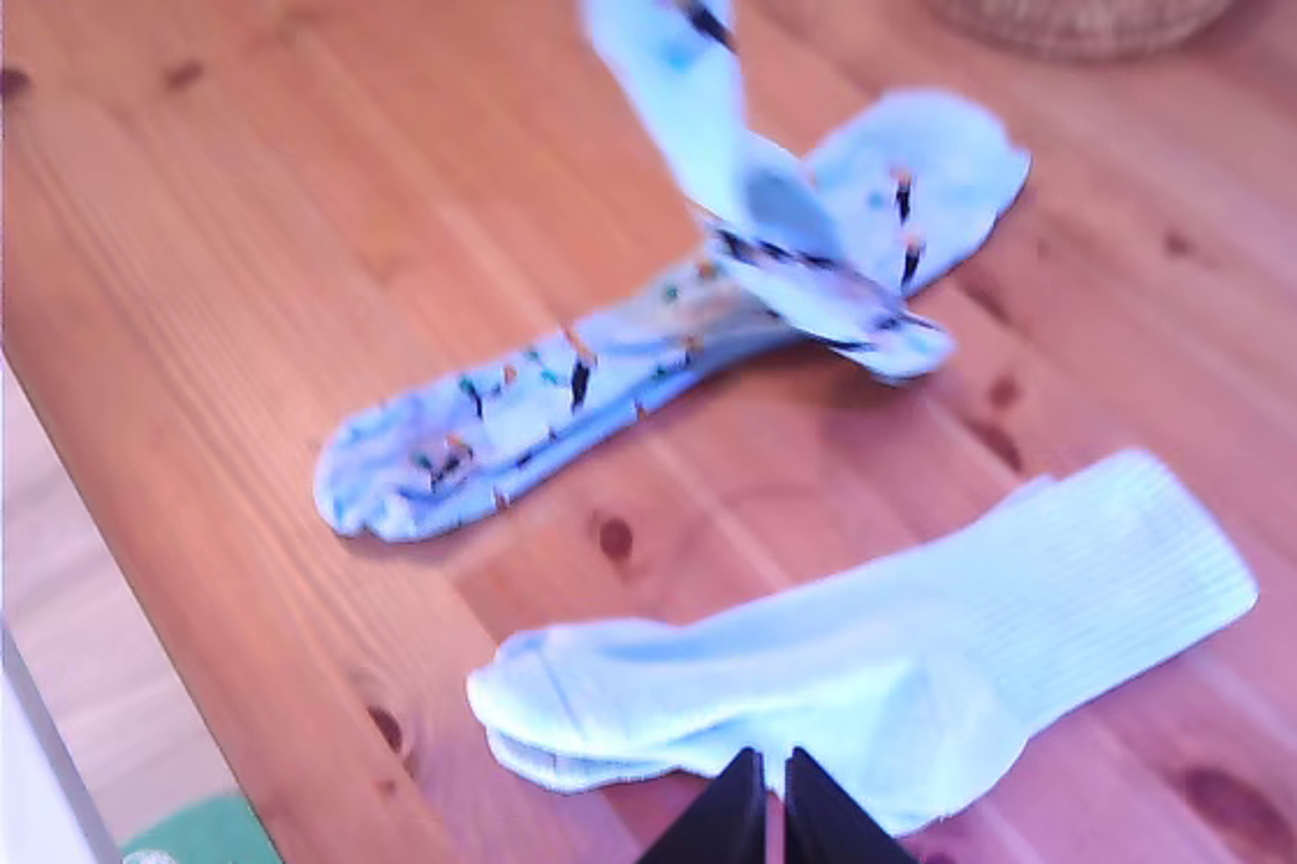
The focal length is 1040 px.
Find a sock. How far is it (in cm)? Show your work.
Pixel: (913, 665)
Edges: (544, 784), (1247, 572)
Span in pixels = sqrt((1247 - 544)^2 + (784 - 572)^2) = 734 px
True span ≈ 22.9 cm
Distance from the camera = focal length * true span / span in pixels = 1040 * 22.9 / 734 = 32.4 cm
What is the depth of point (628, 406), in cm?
39.3
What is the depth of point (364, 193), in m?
0.454
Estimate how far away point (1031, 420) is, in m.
0.395
